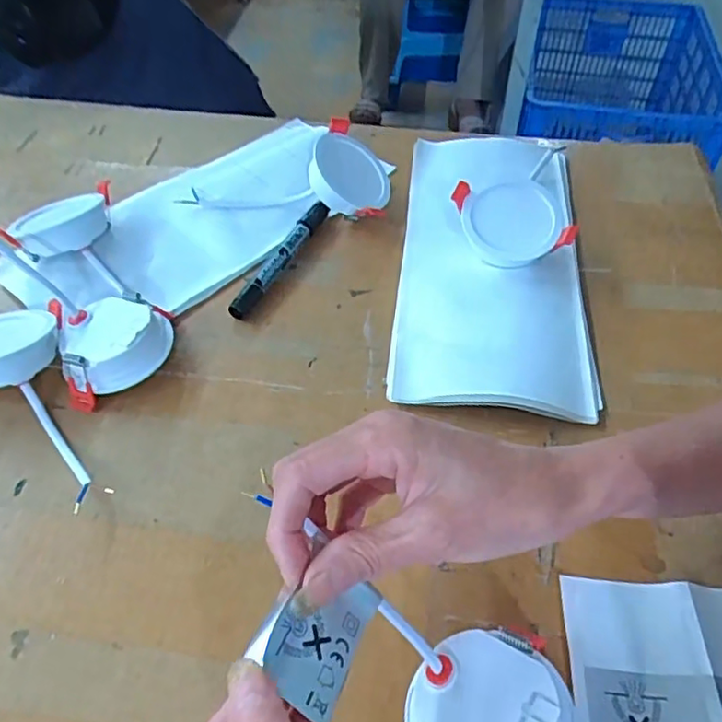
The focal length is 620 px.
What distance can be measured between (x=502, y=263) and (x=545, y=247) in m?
0.033

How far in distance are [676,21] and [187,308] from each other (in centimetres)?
197.4

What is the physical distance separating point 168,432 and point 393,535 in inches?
7.75

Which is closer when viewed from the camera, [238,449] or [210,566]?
[210,566]

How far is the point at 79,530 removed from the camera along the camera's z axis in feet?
1.111

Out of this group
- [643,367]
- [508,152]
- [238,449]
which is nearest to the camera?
[238,449]

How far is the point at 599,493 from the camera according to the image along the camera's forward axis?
0.829ft

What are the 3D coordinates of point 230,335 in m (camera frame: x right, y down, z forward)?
(-0.091, -0.018, 0.435)

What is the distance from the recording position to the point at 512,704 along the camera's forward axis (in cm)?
25.7

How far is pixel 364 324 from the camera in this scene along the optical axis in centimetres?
44.6

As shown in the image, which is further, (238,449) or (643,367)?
(643,367)

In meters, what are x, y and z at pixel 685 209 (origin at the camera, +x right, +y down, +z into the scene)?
(0.275, -0.128, 0.527)

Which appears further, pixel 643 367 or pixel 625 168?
pixel 625 168

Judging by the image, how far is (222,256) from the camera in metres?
0.487

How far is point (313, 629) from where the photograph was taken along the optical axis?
0.235 m

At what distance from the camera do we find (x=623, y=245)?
504 millimetres

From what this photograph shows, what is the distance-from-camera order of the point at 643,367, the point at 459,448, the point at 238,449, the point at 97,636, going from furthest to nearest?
the point at 643,367
the point at 238,449
the point at 97,636
the point at 459,448

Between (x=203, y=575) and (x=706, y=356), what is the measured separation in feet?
1.149

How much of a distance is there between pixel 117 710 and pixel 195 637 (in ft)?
0.144

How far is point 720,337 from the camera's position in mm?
431

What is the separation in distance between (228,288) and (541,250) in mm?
232

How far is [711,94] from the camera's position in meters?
1.665

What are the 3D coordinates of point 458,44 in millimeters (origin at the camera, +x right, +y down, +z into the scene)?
(343, -1116, 2192)
